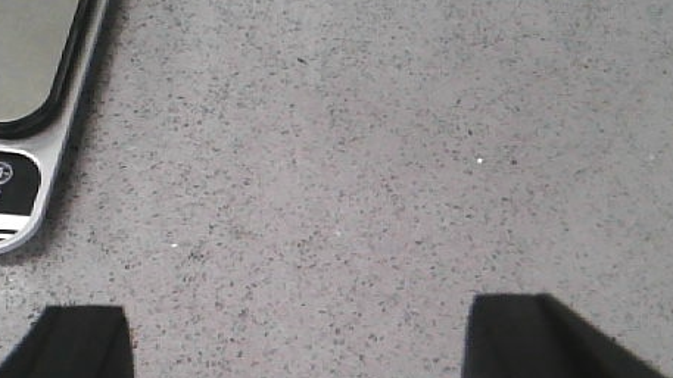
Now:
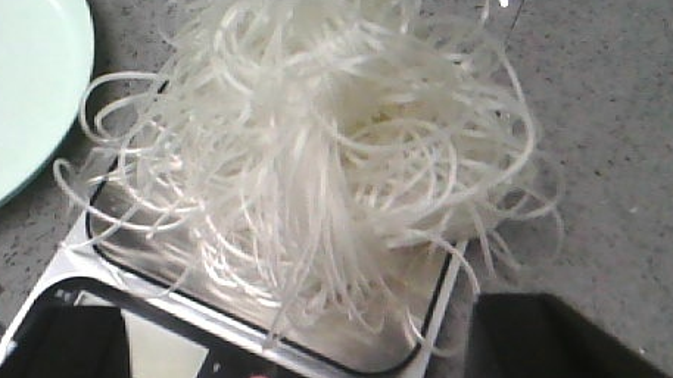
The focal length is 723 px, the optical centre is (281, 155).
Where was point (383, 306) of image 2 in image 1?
[19, 79]
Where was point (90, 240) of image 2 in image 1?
out of view
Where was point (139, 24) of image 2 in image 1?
out of view
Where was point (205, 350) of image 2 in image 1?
out of view
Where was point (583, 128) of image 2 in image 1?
out of view
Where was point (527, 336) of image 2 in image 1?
on the gripper
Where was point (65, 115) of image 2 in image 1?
out of view
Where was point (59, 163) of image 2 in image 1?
out of view
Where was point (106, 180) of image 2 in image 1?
out of view
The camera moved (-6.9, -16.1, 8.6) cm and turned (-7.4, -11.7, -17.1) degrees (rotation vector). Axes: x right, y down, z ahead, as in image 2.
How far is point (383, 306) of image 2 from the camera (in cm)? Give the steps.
In image 1: (19, 79)
Lens distortion: small
Without the rotation = (19, 79) rotated by (7.4, 11.7, 17.1) degrees = (216, -62)
Disparity in y = -62 − 306 = -368 px
Pixels from centre = -62 − 155 = -217 px
Depth = (focal length × move down − pixels from centre × move ahead) / disparity = (723 × (-16.1) − (-217) × 8.6) / (-368) = (-11640.3 − (-1866.2)) / (-368) = -9774.1 / (-368) = 26.6 cm
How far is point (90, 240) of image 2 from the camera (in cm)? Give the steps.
In image 1: out of view, so can't triangulate
Depth ≈ 27.8 cm
